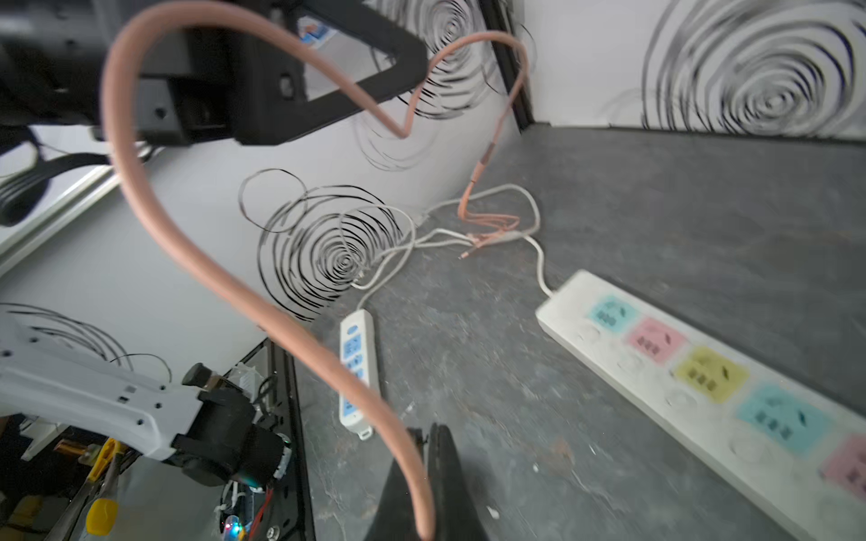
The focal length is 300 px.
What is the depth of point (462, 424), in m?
0.345
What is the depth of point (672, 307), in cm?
31.0
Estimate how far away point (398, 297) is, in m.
0.549
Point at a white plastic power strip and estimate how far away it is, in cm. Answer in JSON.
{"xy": [780, 440], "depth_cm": 19.9}
